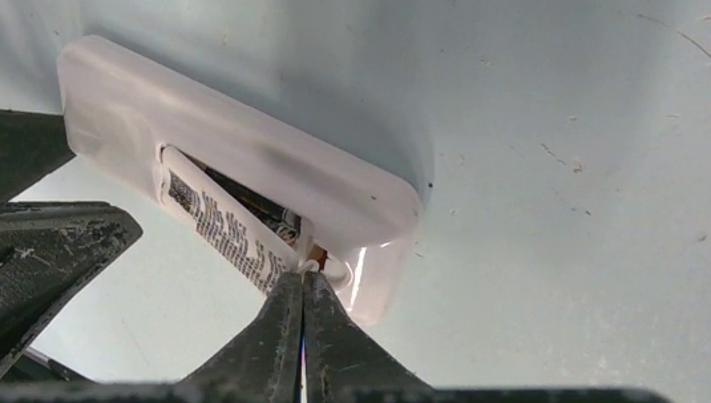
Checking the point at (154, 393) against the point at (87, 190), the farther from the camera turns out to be the point at (87, 190).
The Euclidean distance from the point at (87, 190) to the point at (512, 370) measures 7.4 inches.
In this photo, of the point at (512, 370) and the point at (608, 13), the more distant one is the point at (512, 370).
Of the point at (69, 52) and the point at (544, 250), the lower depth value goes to the point at (544, 250).
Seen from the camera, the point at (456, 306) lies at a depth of 6.6 inches.
